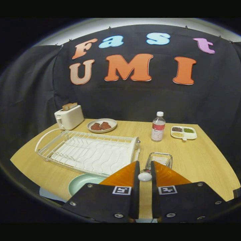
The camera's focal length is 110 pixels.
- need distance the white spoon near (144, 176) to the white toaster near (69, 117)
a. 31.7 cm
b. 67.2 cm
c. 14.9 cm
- b
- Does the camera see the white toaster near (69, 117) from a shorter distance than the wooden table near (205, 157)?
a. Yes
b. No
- b
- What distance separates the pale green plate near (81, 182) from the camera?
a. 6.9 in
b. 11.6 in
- b
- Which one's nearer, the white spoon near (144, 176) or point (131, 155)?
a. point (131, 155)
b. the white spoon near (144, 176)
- b
